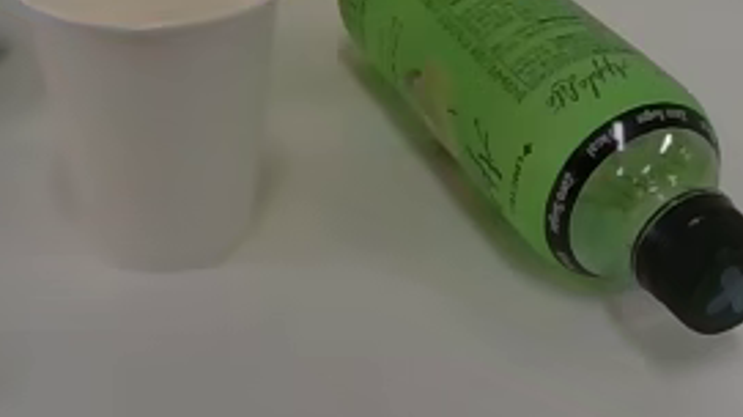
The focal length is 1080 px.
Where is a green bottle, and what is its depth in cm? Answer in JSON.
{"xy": [577, 141], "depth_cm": 28.5}
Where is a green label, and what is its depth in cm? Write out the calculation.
Position in the image: (500, 67)
Opposite edges: (434, 135), (575, 5)
Apparent size = √((575 − 434)² + (135 − 5)²) = 192 px
Actual size ≈ 6.0 cm
Distance from the camera = focal length × actual size ÷ apparent size = 1080 × 6.0 ÷ 192 = 33.8 cm
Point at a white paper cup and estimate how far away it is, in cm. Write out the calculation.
Position in the image: (157, 75)
Opposite edges: (44, 79), (264, 110)
Apparent size = √((264 − 44)² + (110 − 79)²) = 222 px
Actual size ≈ 5.9 cm
Distance from the camera = focal length × actual size ÷ apparent size = 1080 × 5.9 ÷ 222 = 28.7 cm
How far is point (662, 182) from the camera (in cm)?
28.2
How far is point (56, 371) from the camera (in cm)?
27.5
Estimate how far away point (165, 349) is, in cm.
28.5
